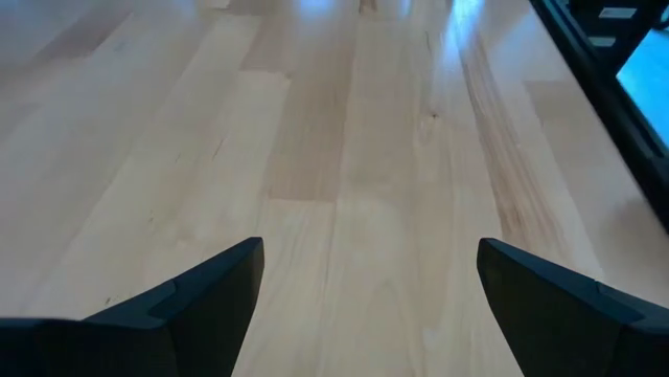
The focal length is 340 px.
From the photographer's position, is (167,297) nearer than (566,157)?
Yes

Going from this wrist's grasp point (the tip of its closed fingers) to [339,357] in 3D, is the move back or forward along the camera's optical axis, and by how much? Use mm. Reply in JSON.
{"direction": "forward", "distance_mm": 37}

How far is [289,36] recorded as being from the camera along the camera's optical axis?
316 millimetres

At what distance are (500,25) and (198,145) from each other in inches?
12.08

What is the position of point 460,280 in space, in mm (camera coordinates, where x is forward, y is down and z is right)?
(169, 44, 62)

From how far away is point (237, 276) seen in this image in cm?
8.5

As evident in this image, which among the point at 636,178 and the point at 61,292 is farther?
the point at 636,178

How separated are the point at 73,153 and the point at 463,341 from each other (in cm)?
25.9

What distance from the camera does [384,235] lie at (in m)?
0.185

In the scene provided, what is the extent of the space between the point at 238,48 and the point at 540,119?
25.5 centimetres

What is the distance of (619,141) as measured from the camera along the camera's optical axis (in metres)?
0.233

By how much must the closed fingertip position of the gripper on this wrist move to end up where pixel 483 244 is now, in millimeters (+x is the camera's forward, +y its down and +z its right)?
(-5, -3, 35)

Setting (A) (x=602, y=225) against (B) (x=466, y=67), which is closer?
(A) (x=602, y=225)

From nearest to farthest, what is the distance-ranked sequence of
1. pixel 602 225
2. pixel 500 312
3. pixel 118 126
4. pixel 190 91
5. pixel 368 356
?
pixel 500 312, pixel 368 356, pixel 602 225, pixel 118 126, pixel 190 91

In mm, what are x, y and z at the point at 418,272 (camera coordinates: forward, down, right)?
(172, 41, 41)

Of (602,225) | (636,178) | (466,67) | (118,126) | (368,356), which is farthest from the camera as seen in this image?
(466,67)

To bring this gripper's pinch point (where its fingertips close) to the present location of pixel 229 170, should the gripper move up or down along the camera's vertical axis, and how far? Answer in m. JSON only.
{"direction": "up", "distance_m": 0.033}

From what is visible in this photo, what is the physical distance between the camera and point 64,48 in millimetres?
302

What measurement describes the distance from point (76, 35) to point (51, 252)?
0.247 m

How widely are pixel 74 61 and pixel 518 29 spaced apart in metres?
0.408

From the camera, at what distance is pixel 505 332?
9.2 cm

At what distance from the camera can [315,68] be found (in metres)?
0.283

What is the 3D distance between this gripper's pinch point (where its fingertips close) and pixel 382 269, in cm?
6.7

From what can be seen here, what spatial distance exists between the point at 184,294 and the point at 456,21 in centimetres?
36.3

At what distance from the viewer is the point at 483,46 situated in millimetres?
307

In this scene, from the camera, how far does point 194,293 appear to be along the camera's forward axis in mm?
68

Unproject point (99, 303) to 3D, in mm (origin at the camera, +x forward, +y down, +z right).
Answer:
(161, 53, -114)
